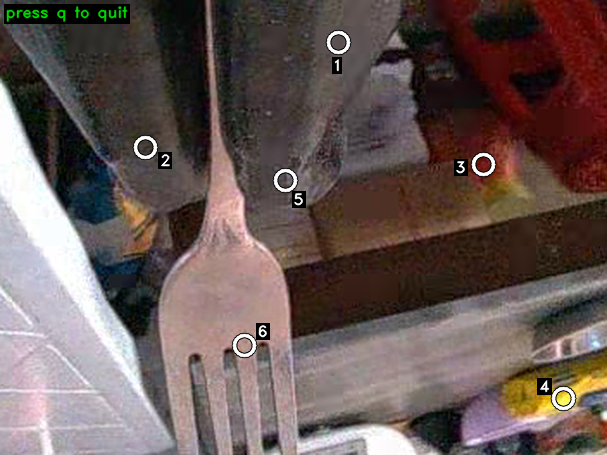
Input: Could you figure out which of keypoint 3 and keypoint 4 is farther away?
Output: keypoint 3
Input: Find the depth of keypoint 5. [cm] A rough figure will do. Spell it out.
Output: nine centimetres
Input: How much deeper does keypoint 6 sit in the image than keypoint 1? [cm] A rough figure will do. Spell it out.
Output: six centimetres
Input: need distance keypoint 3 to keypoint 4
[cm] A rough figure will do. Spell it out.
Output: forty-nine centimetres
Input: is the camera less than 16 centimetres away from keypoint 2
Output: yes
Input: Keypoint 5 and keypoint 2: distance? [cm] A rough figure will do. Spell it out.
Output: two centimetres
